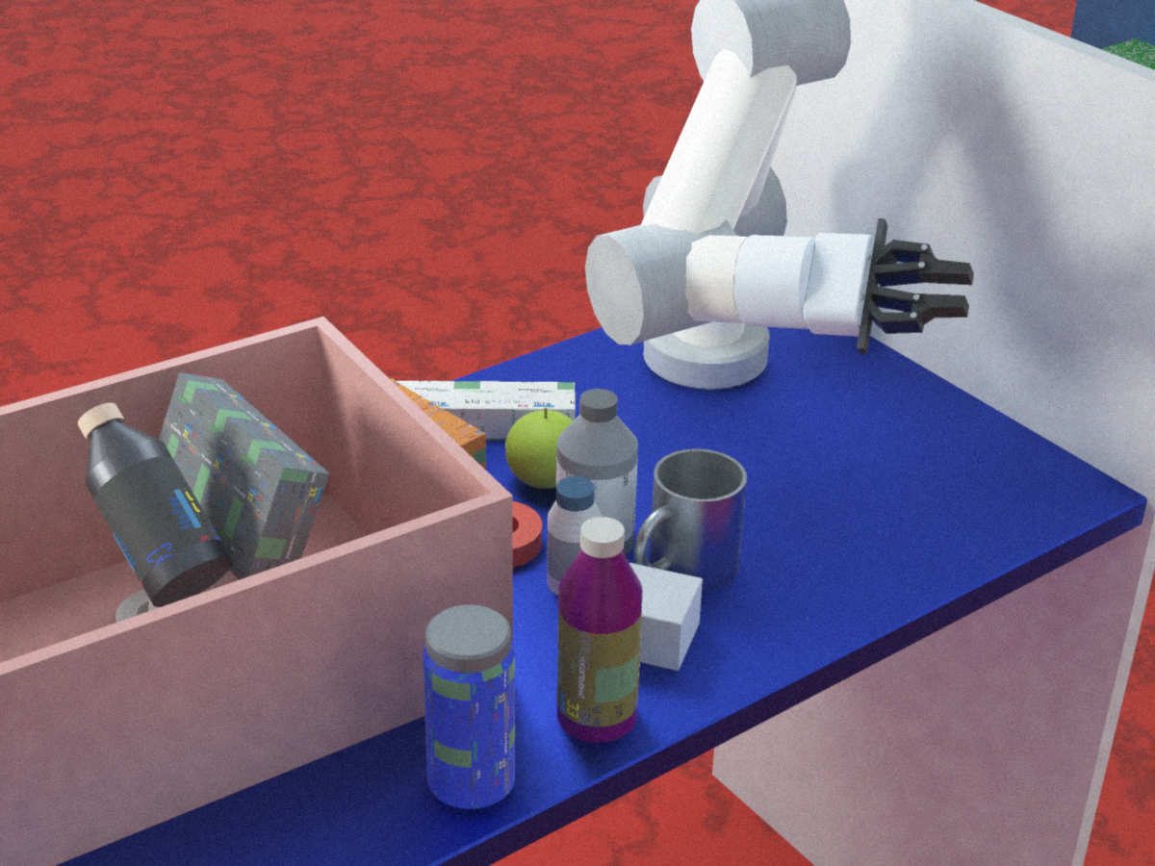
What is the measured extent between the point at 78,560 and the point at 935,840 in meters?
1.024

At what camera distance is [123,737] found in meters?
1.178

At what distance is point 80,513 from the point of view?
4.679 ft

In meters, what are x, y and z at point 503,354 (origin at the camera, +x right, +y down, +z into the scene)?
(-0.132, -0.140, 3.219)

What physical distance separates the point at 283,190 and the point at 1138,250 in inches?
99.91

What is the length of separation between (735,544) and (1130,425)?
0.386 meters

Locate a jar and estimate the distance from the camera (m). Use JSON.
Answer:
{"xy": [470, 706], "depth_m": 1.189}

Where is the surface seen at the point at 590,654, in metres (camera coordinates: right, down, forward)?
(0.009, 0.155, 1.262)

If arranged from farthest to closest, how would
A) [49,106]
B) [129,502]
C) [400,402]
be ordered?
[49,106], [400,402], [129,502]

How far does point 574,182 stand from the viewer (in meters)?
3.825

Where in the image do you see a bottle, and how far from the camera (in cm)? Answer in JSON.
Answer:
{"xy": [150, 509], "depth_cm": 123.9}

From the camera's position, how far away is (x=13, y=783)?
114.6 cm

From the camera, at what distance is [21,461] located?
1.374 metres

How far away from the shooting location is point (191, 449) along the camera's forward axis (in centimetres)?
135.2

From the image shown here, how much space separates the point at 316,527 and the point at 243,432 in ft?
0.776

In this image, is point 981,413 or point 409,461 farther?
point 981,413

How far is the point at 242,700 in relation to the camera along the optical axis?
1220 millimetres

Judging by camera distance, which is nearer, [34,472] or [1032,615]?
[34,472]

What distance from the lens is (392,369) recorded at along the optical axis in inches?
124.70
